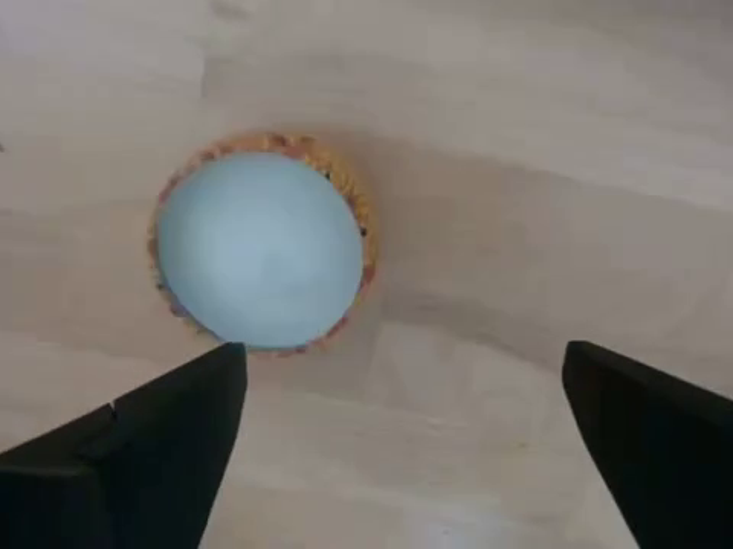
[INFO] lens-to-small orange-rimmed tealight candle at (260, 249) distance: 13.1 centimeters
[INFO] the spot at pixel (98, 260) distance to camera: 16.9 centimeters
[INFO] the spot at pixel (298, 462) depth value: 19.4 centimeters
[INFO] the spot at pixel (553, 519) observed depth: 20.2 centimeters
